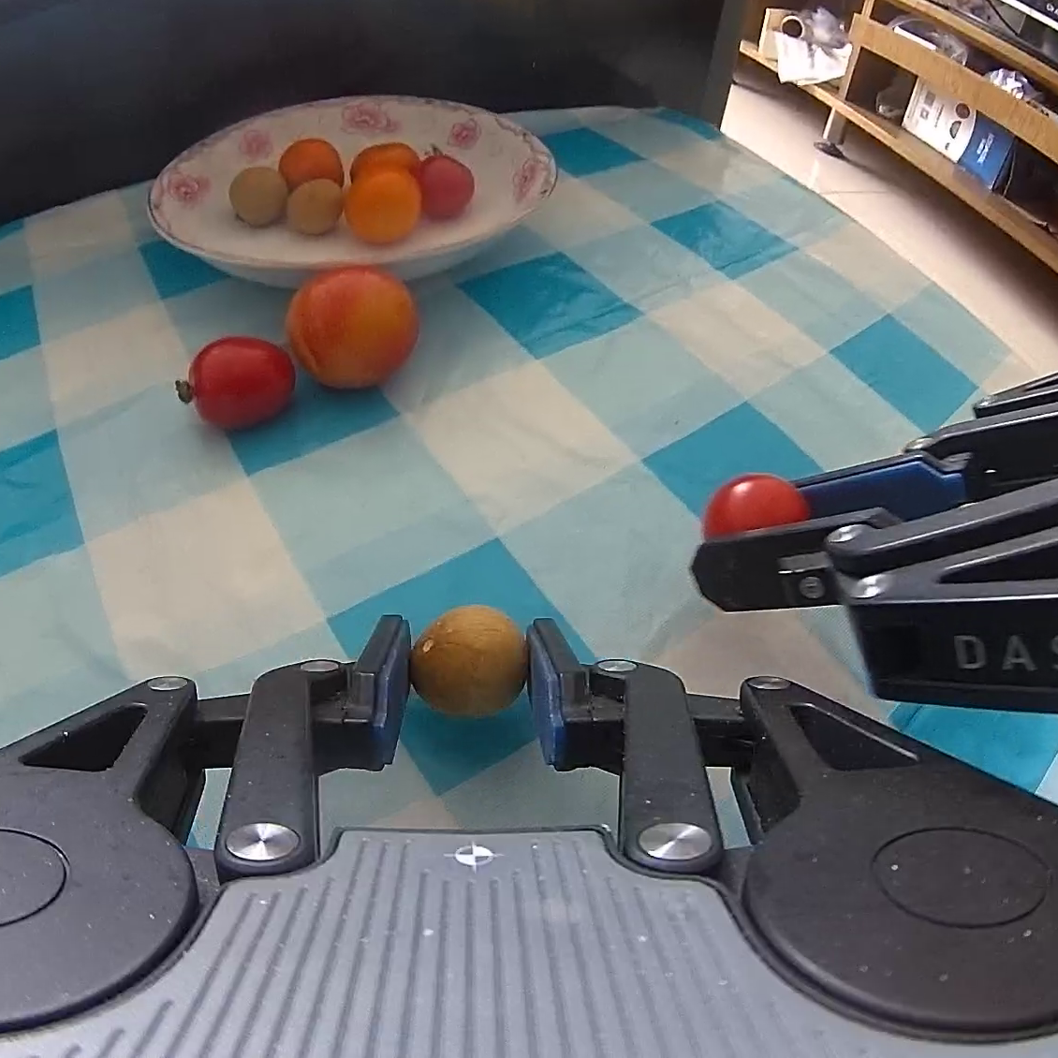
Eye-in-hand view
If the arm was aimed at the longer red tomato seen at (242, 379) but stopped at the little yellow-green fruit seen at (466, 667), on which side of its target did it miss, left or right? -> right
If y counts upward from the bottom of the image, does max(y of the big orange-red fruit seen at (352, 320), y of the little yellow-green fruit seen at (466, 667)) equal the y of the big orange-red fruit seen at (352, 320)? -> yes
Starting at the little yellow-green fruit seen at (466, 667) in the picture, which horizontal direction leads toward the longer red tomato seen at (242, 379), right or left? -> left
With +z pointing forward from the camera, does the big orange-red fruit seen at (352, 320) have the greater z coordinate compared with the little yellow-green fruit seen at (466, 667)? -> yes
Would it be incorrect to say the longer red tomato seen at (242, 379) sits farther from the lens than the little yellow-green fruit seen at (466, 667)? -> no
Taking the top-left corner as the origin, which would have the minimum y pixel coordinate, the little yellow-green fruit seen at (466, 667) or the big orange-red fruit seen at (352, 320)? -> the big orange-red fruit
